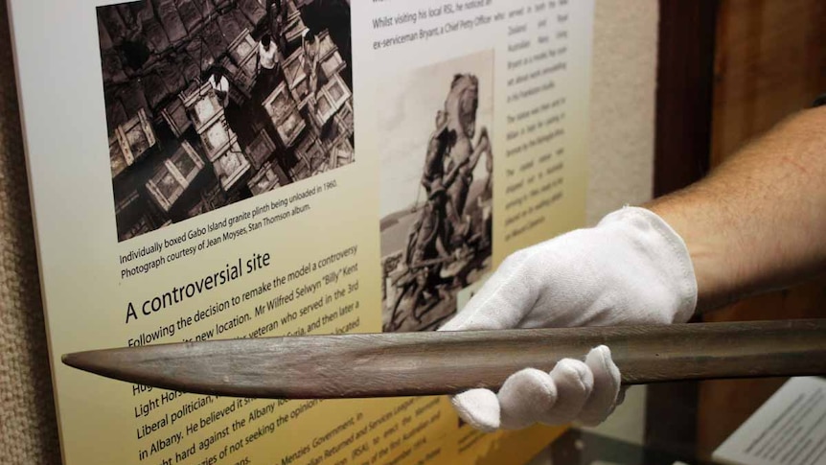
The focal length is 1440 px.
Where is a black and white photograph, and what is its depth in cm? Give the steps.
Location: (436, 189)
Edge pixels: (421, 329), (449, 60)
Size in pixels = sqrt((449 - 421)^2 + (329 - 60)^2) = 270 px
Real size ≈ 21.1 cm
Distance from the camera = focal length * real size / size in pixels = 1440 * 21.1 / 270 = 112.5 cm
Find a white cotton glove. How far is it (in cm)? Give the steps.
Location: (577, 297)
Edge pixels: (468, 422), (667, 224)
Size in pixels = sqrt((667 - 468)^2 + (422 - 224)^2) = 281 px
Real size ≈ 19.4 cm
Distance from the camera = focal length * real size / size in pixels = 1440 * 19.4 / 281 = 99.4 cm
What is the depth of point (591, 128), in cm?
136.7
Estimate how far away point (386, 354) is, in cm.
87.9
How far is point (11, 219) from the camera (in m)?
0.832
